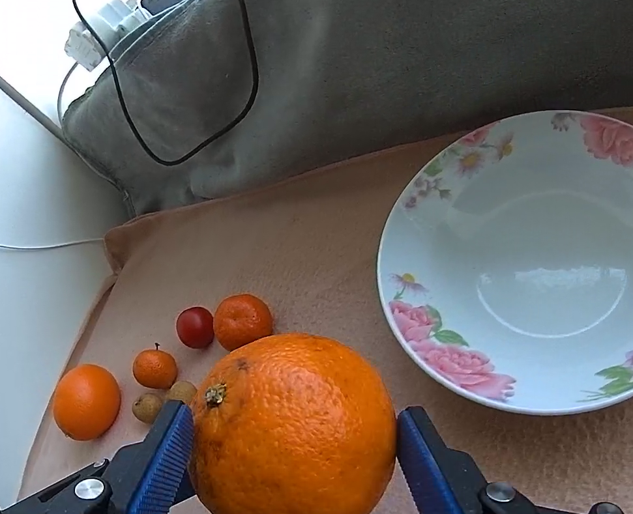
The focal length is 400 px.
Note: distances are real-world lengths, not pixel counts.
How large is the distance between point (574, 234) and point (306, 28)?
19.6 cm

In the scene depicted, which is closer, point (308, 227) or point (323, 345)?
point (323, 345)

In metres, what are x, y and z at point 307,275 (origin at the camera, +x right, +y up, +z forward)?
(-0.006, -0.013, 0.283)

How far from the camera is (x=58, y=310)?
0.433 metres

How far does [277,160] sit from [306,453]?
26.4cm

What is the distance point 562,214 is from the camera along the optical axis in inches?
7.36

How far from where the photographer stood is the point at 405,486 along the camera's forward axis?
15.7 centimetres

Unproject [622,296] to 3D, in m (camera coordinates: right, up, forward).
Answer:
(0.141, -0.012, 0.144)

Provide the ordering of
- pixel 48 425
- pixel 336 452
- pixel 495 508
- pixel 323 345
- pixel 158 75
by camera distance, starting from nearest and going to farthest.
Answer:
pixel 495 508 → pixel 336 452 → pixel 323 345 → pixel 158 75 → pixel 48 425

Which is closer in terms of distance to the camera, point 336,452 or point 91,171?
point 336,452

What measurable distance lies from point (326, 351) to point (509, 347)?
96mm

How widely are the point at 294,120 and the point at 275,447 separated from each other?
239mm

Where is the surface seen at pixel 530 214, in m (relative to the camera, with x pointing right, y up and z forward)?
(0.118, 0.026, 0.199)

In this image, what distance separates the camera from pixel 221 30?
0.817 feet

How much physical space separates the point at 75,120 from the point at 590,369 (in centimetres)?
52.3

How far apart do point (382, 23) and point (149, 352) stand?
288 millimetres

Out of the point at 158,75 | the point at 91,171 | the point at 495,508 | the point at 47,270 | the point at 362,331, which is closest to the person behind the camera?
the point at 495,508

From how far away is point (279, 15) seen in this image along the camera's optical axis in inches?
9.03

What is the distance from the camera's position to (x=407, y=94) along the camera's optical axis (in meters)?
0.236

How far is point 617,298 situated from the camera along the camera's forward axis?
0.479 feet

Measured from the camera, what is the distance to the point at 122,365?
0.359 meters

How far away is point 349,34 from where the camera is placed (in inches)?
8.40

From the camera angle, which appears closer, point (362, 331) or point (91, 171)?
point (362, 331)
